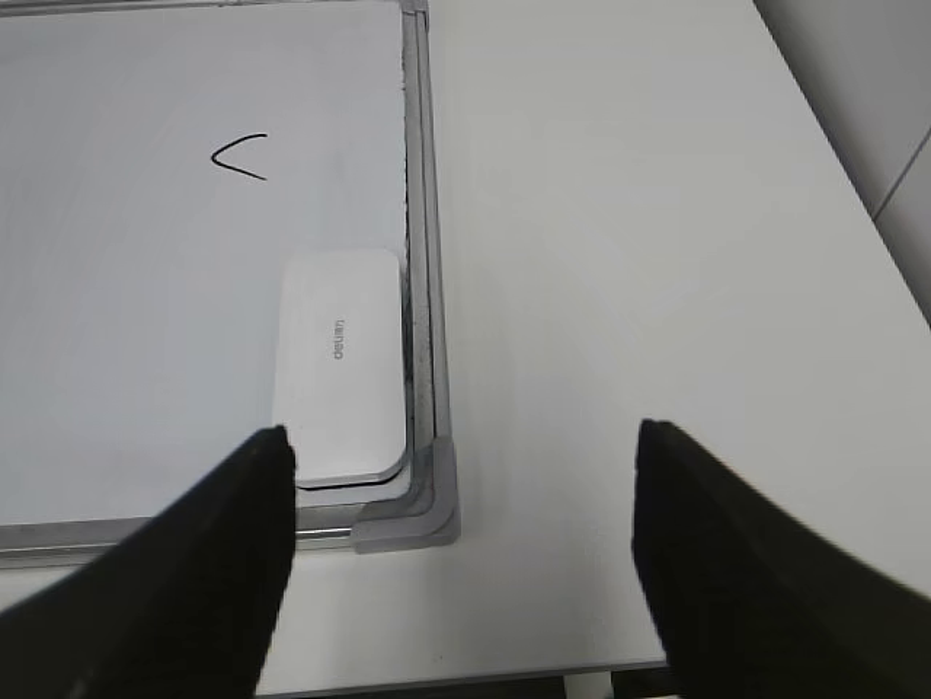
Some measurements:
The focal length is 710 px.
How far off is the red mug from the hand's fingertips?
No red mug in view, so I can't say.
Give a pixel on the eraser, and its distance along the optical axis in inches.
[342, 364], 13.7 inches
